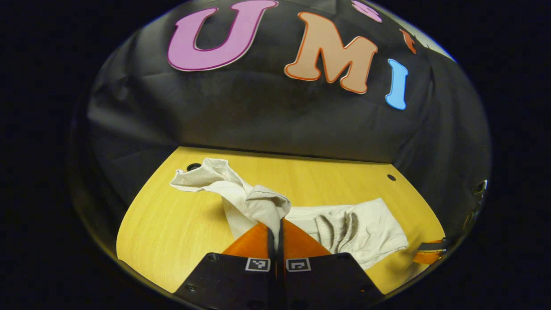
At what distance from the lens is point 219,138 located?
0.479 meters

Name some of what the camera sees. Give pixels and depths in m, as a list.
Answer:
- cuffs [260,205]: 0.136 m

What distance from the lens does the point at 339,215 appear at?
1.010 feet

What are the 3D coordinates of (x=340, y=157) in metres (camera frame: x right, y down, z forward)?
(0.282, 0.009, 0.580)

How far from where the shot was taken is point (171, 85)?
29.8 centimetres

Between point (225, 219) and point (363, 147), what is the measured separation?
0.598m

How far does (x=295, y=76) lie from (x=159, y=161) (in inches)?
26.04

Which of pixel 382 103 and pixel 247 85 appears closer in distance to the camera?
pixel 247 85

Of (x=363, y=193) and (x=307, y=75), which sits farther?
(x=363, y=193)

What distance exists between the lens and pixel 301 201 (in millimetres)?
363

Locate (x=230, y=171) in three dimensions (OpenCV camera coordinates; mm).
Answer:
(-60, 25, 181)

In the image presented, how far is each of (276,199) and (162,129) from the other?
20.50 inches

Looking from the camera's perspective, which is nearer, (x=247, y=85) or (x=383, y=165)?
(x=247, y=85)

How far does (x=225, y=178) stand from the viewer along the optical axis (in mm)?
185

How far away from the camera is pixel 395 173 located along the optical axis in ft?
1.852

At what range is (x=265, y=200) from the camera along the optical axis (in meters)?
0.142

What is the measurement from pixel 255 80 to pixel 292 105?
0.145 m

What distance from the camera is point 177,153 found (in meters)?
0.484
